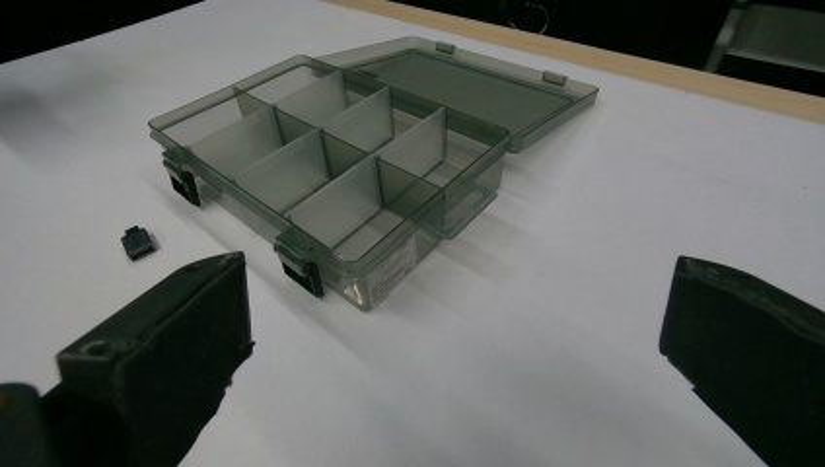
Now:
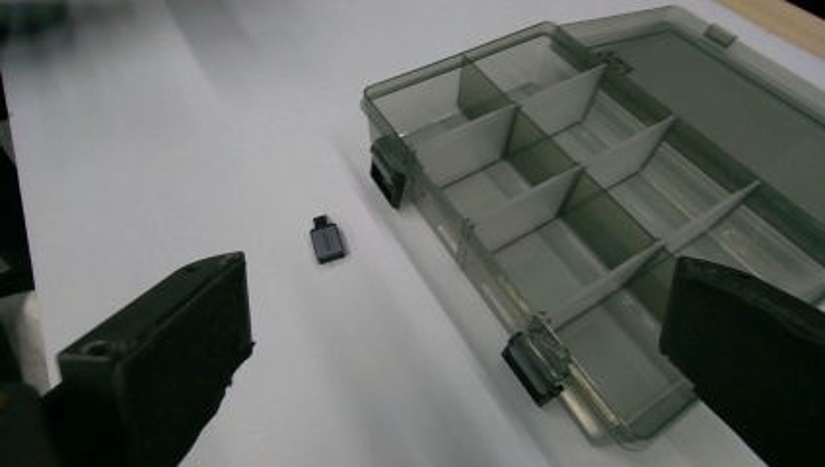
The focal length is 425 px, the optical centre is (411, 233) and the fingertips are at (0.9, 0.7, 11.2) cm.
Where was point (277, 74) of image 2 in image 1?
[90, 145]
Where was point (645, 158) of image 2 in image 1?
[390, 125]
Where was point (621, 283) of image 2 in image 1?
[372, 200]
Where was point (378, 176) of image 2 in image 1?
[177, 185]
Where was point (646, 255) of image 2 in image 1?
[366, 166]
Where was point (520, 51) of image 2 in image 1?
[286, 79]
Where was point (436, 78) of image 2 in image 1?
[217, 107]
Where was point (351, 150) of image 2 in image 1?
[159, 180]
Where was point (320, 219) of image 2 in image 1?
[131, 230]
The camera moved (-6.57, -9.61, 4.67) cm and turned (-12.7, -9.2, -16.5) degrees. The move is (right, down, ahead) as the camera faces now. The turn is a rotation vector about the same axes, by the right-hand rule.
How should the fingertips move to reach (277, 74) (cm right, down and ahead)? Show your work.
Same point in image 1: (90, 145)
Lens distortion: small
Corrected for the turn = (90, 145) rotated by (12.7, 9.2, 16.5) degrees = (212, -25)
Disparity in y = -25 - 74 = -99 px
Pixels from centre = -25 - 233 = -258 px
Depth = (focal length * move down - pixels from centre * move ahead) / disparity = (425 * (-9.61) - (-258) * 4.67) / (-99) = (-4084.25 - (-1204.86)) / (-99) = -2879.39 / (-99) = 29.1 cm
Right of the camera = (x - centre x) * depth / focal length = (277 - 411) * 29.1 / 425 = -9.2 cm
Down from the camera = (y - centre y) * depth / focal length = (74 - 233) * 29.1 / 425 = -10.9 cm
From the fingertips = (right, down, depth) - fingertips = (-9.2, -10.9, 29.1) - (0.9, 0.7, 11.2) = (-10.1, -11.6, 17.9) cm
If I closed now, would that point be between the fingertips? no
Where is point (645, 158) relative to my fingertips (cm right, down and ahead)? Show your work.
Same point in image 1: (390, 125)
Lens distortion: small
Corrected for the turn = (390, 125) rotated by (12.7, 9.2, 16.5) degrees = (508, 25)
Disparity in x = 508 - 645 = -137 px
Pixels from centre = 508 - 411 = 97 px
Depth = (focal length * move right - pixels from centre * move ahead) / disparity = (425 * (-6.57) - 97 * 4.67) / (-137) = (-2792.25 - 452.99) / (-137) = -3245.24 / (-137) = 23.7 cm
Right of the camera = (x - centre x) * depth / focal length = (645 - 411) * 23.7 / 425 = 13.0 cm
Down from the camera = (y - centre y) * depth / focal length = (158 - 233) * 23.7 / 425 = -4.2 cm
From the fingertips = (right, down, depth) - fingertips = (13.0, -4.2, 23.7) - (0.9, 0.7, 11.2) = (12.1, -4.9, 12.5) cm
If I closed now, would that point be between the fingertips? no
